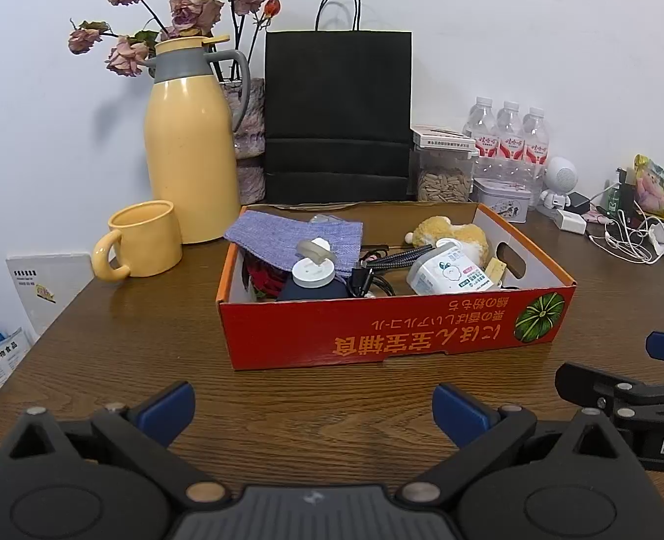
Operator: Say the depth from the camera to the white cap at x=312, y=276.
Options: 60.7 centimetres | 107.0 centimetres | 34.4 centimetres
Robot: 34.4 centimetres
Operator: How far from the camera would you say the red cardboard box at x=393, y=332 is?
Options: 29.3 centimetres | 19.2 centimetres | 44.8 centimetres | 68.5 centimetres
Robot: 29.3 centimetres
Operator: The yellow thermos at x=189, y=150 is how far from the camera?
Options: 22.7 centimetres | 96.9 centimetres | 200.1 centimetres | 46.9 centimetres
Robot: 46.9 centimetres
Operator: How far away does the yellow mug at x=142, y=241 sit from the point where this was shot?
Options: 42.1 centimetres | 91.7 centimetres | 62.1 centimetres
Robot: 42.1 centimetres
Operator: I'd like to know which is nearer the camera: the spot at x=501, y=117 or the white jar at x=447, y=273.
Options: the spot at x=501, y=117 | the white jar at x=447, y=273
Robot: the white jar at x=447, y=273
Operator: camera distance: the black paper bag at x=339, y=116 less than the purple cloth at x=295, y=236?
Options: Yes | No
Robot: No
